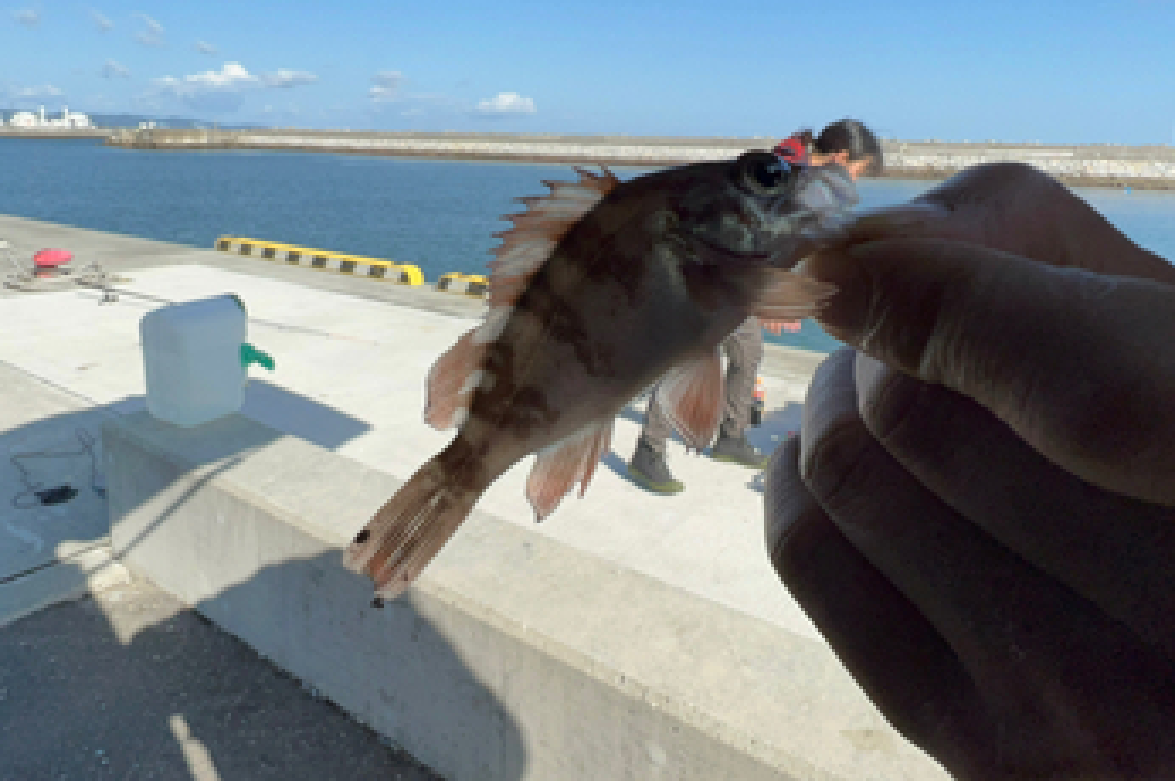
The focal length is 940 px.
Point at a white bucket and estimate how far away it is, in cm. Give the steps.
Pixel: (195, 361)
Edge pixels: (181, 426), (205, 300)
Size in pixels = √((205 - 181)² + (426 - 300)²) = 128 px
True size ≈ 33.0 cm
Distance = focal length × true size / size in pixels = 940 × 33.0 / 128 = 242.3 cm
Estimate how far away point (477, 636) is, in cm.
166.4
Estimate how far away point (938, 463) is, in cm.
97.0
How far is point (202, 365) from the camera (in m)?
2.422
